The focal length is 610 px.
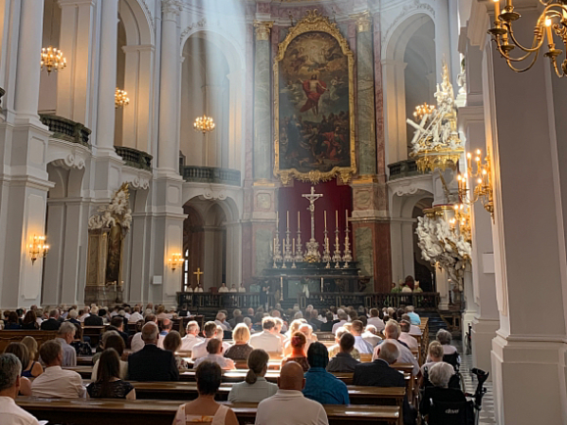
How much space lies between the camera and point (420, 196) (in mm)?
23115

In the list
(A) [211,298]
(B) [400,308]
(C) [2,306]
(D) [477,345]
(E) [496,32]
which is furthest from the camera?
(A) [211,298]

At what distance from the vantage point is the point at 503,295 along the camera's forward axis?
580 cm

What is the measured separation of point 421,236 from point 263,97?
32.3 ft

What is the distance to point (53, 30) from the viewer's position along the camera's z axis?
70.8ft

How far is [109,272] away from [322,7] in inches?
549

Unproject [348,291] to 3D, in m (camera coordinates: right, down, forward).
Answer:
(2.22, 2.71, 20.89)

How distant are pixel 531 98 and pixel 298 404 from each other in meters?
3.92

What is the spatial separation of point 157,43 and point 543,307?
19420mm

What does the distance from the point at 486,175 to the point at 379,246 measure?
1637 cm

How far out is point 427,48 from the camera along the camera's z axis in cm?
2692

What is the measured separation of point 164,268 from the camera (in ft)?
69.7

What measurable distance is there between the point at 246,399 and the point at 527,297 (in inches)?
110

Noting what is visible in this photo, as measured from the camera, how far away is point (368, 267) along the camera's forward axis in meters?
22.8

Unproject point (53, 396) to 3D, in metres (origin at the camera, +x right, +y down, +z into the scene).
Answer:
(-1.71, 1.36, 4.43)

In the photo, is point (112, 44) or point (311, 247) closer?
point (112, 44)

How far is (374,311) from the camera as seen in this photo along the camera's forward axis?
1079 cm

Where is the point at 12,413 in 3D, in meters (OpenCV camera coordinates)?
(-1.26, 0.93, 2.76)

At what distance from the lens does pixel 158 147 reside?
22.0 m

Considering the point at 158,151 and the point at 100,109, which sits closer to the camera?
the point at 100,109

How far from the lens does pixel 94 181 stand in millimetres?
17663

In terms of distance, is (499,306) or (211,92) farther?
(211,92)

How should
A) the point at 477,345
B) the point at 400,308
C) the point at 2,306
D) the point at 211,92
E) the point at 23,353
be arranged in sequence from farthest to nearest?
the point at 211,92
the point at 400,308
the point at 2,306
the point at 477,345
the point at 23,353
